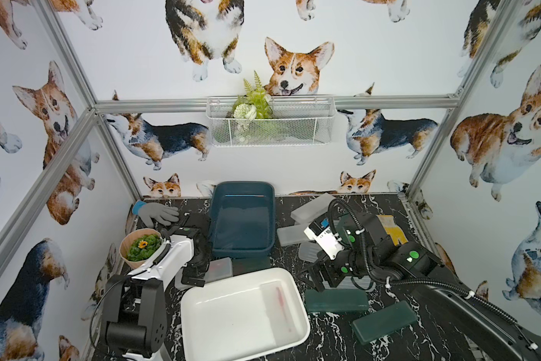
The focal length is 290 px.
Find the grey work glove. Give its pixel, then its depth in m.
(150, 212), 1.185 m
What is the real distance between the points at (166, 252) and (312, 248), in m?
0.612
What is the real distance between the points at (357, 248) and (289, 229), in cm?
53.0
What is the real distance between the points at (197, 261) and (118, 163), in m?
0.585
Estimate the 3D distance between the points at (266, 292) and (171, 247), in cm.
42.7
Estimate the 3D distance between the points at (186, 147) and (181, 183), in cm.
19.8
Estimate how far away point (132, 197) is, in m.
1.229
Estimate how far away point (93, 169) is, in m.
0.934
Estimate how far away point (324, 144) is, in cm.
93.7
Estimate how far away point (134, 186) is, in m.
1.197
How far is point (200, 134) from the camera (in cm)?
106.4
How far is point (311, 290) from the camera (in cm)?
95.1
